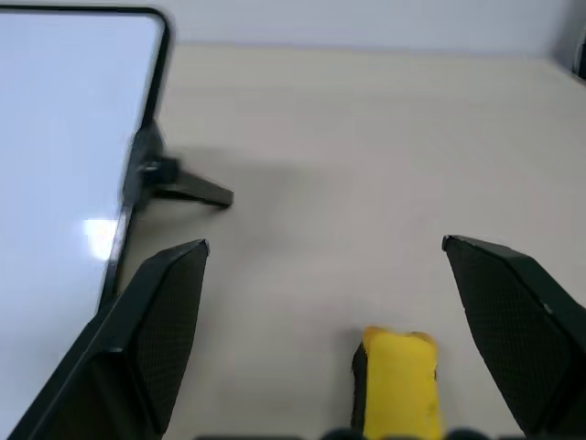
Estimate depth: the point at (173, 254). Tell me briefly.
Estimated at 8 cm.
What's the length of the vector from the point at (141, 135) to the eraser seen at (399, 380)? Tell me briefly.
Around 17 cm, point to point.
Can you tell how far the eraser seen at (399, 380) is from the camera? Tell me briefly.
About 16 cm.
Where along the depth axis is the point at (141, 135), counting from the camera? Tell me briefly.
It's roughly 17 cm from the lens.
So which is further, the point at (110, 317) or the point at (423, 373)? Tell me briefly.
The point at (423, 373) is farther.
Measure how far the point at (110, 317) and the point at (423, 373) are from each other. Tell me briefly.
Roughly 15 cm in a straight line.
